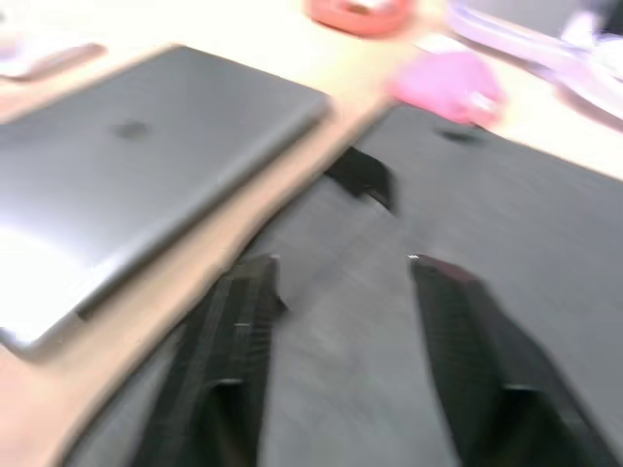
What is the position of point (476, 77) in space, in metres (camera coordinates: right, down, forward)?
(0.157, -0.148, 0.362)

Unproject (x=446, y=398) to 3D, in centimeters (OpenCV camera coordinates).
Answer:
(2.7, 3.3, 7.6)

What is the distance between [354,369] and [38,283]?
17.7 centimetres

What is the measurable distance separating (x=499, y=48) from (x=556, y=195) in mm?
290

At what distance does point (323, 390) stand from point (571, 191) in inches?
9.26

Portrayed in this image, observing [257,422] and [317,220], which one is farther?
[317,220]

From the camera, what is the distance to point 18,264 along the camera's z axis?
0.215 metres

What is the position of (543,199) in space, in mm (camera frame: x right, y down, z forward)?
(166, -23, 272)

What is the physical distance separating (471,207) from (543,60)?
307 millimetres

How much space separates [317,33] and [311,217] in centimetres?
34.9

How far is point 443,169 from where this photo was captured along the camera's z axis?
0.286 m

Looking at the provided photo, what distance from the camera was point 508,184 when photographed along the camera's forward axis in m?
0.280

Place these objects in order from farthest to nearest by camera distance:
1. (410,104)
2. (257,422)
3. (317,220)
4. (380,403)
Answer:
(410,104), (317,220), (380,403), (257,422)

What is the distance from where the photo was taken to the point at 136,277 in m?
0.229

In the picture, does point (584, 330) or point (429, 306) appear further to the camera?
point (584, 330)

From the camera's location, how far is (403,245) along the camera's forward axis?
240 millimetres

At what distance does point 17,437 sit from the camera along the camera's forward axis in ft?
0.560

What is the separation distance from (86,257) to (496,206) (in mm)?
265

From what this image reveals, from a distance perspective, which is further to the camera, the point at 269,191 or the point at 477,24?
the point at 477,24

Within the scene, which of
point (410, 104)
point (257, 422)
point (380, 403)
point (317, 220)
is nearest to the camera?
point (257, 422)

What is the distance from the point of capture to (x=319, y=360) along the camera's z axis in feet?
0.640

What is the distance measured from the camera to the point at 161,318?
0.699 ft

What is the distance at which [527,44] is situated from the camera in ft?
1.485
